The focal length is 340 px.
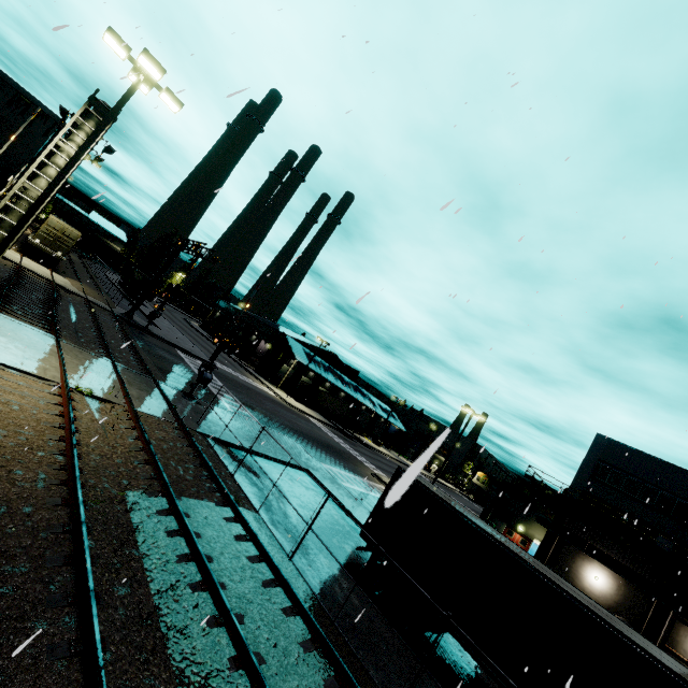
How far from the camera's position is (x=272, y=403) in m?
37.5

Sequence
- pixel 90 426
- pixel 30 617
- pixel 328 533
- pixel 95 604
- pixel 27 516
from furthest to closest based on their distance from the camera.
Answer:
pixel 328 533 → pixel 90 426 → pixel 27 516 → pixel 95 604 → pixel 30 617

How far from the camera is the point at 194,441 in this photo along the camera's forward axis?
1291 cm

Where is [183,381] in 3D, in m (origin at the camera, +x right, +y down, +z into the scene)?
(-10.65, 2.46, 22.80)

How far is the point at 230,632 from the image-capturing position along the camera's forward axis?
19.9 feet

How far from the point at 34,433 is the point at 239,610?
6.22 meters

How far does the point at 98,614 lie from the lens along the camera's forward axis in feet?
16.6

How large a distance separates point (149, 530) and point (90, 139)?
444 inches

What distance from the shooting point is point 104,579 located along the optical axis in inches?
221

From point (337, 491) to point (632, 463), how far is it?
2949 centimetres

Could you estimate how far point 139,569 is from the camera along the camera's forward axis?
20.9 ft

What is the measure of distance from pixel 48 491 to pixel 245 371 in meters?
46.0

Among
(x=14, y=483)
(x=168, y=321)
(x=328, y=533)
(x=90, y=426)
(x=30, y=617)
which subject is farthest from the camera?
(x=168, y=321)

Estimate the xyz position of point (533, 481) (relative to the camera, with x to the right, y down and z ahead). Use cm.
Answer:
(1781, 1286, 3228)

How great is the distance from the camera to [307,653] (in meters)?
6.81

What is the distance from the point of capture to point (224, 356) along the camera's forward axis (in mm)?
53469

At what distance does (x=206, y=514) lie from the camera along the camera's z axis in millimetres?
9227

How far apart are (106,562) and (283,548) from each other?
17.1 feet

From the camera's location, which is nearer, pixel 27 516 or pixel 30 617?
pixel 30 617

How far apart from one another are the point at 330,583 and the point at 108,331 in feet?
68.8

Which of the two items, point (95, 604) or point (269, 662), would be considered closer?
point (95, 604)

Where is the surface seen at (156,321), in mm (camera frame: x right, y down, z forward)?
(-22204, -2609, 40719)

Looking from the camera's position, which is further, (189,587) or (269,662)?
(189,587)
